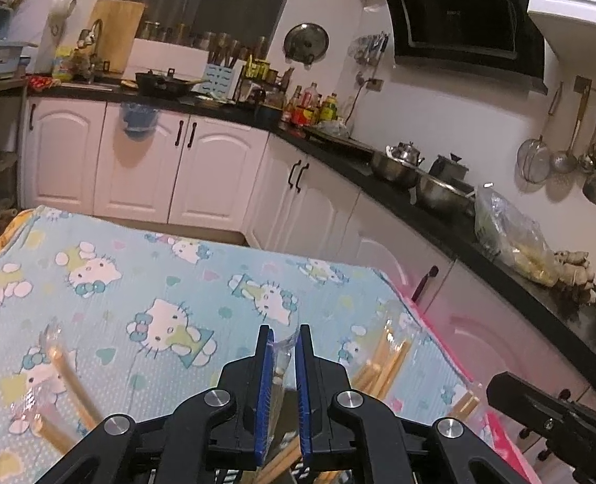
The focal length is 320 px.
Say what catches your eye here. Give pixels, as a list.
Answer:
- clear-wrapped chopstick (281, 376)

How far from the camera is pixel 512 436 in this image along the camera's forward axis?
41.5cm

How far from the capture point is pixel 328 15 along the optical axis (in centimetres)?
182.3

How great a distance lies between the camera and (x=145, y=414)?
0.253m

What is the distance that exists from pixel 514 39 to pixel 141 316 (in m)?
1.384

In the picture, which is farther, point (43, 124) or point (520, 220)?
point (43, 124)

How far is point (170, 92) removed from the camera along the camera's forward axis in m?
1.329

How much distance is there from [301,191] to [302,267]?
0.666 metres

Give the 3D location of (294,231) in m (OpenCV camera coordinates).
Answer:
(-0.014, -0.043, 1.273)

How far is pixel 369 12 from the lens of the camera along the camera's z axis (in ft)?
5.947

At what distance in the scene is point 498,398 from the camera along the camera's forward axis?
12.4cm

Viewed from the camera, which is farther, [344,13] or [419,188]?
[344,13]

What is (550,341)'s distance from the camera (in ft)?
1.308

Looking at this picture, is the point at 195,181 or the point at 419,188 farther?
the point at 195,181

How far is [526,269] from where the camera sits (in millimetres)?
516

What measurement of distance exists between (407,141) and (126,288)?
145.2 cm

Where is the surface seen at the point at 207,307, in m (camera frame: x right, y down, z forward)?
(-0.127, 0.091, 0.434)

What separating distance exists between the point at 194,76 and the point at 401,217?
63.93 inches
